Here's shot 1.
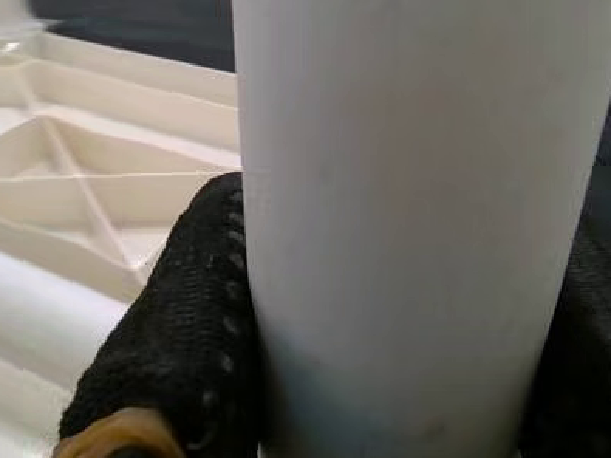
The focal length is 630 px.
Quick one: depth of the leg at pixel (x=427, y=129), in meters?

0.050

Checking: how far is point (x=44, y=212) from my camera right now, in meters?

0.327

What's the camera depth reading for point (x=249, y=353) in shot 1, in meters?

0.064

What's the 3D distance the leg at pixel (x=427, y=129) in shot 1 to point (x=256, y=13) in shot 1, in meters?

0.018

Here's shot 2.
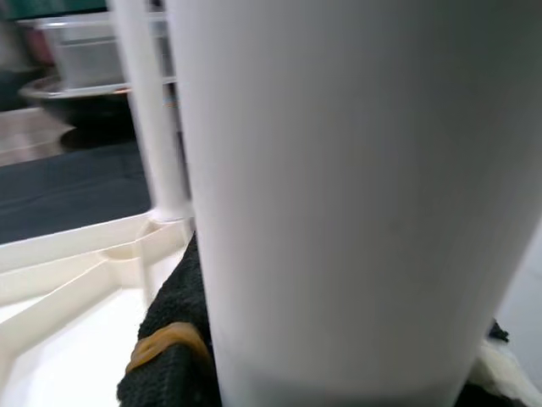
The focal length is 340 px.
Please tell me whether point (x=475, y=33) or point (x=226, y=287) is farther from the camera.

point (x=226, y=287)

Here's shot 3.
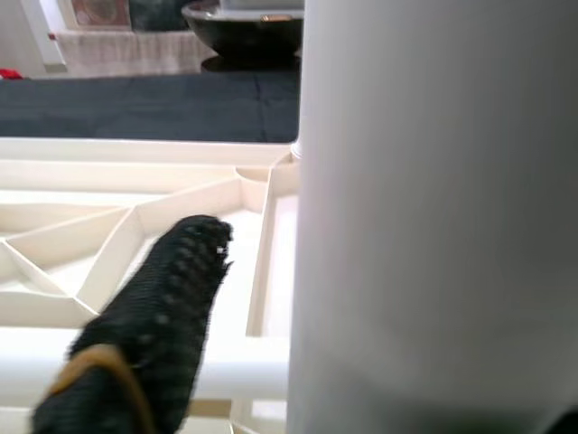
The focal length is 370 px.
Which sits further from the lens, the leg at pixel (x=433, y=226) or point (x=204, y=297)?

point (x=204, y=297)

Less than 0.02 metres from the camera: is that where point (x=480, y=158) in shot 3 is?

no

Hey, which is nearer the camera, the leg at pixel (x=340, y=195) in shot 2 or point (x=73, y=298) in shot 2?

leg at pixel (x=340, y=195) in shot 2

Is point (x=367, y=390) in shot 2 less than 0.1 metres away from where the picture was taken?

yes

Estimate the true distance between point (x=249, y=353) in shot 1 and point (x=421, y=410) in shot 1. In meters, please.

0.018

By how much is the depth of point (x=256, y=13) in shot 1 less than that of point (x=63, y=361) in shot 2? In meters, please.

0.175

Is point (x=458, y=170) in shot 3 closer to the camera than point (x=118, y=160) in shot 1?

yes

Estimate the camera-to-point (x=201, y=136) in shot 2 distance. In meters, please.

0.055

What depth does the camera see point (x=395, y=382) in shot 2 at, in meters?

0.064

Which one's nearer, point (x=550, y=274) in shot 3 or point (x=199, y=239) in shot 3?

point (x=550, y=274) in shot 3

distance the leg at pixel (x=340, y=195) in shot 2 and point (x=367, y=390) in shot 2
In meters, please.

0.041

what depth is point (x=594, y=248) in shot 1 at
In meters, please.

0.069

